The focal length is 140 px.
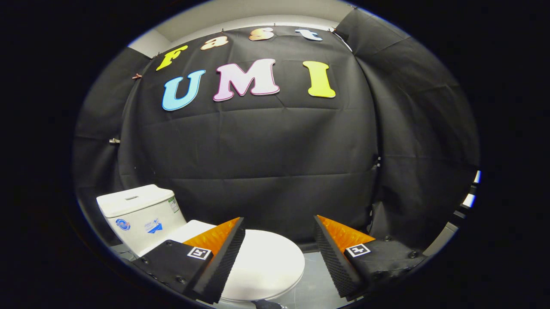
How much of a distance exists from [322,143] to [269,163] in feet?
0.907

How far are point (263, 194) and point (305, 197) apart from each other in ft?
0.686

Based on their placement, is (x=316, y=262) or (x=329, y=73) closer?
(x=316, y=262)

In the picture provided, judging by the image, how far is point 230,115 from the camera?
63.1 cm

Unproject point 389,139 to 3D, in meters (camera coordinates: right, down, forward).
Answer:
(0.596, -0.129, 0.572)

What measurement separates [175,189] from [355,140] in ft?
3.405

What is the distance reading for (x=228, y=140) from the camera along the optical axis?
638 mm

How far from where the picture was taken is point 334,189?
67.8 centimetres

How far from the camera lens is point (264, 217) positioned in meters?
0.670

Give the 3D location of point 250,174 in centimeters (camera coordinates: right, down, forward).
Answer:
(-13.2, 7.5, 65.3)

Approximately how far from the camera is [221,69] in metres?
0.606

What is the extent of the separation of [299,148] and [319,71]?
52.6 cm

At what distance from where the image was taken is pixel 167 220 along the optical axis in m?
0.343

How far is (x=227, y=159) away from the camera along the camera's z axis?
642 mm

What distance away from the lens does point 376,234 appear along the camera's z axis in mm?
565

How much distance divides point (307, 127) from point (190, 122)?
24.08 inches

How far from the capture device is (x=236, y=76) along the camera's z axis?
61.4 cm

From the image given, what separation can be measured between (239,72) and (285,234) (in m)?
1.064

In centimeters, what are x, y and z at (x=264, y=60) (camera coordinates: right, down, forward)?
(-8.2, -65.5, 60.9)
